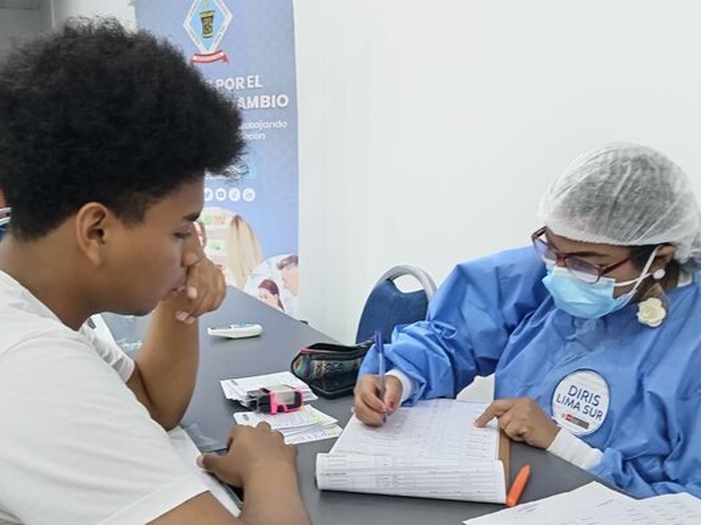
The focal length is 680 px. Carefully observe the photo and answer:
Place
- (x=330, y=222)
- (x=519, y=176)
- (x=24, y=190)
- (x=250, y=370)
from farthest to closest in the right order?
(x=330, y=222), (x=519, y=176), (x=250, y=370), (x=24, y=190)

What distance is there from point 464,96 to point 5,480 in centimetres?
214

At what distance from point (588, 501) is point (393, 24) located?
2.26m

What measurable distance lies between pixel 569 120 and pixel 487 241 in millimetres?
529

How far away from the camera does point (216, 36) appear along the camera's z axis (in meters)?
3.19

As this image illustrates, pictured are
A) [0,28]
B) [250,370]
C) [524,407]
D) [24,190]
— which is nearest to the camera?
[24,190]

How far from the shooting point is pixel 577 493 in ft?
3.24

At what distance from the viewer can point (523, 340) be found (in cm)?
151

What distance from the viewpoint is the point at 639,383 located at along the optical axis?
125 centimetres

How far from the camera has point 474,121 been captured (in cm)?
242

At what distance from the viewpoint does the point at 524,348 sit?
148cm

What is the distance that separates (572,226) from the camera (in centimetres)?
130

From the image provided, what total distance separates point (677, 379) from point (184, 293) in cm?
87

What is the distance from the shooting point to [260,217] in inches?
129

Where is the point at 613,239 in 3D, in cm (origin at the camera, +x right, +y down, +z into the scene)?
(48, -4, 128)

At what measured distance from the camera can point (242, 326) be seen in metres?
1.90

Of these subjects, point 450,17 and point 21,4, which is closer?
point 450,17

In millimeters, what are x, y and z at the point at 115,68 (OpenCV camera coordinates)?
(-271, -224, 765)

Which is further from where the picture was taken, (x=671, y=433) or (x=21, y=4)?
(x=21, y=4)

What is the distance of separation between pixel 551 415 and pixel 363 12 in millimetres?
2156

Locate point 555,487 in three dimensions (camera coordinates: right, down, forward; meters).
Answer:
(0.30, 0.33, 1.02)

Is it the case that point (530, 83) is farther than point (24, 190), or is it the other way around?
point (530, 83)

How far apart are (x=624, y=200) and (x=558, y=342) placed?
0.33 meters
